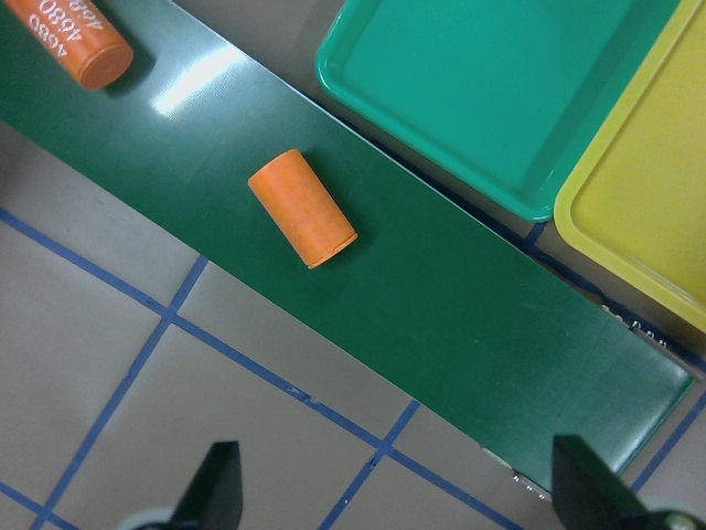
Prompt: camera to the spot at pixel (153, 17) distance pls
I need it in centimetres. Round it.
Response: 38 cm.

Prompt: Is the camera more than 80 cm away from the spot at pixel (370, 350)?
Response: No.

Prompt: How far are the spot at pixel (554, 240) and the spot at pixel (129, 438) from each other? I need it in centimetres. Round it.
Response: 45 cm.

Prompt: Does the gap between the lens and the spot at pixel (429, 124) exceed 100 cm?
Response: No.

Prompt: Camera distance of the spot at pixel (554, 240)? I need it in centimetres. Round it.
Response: 48 cm.

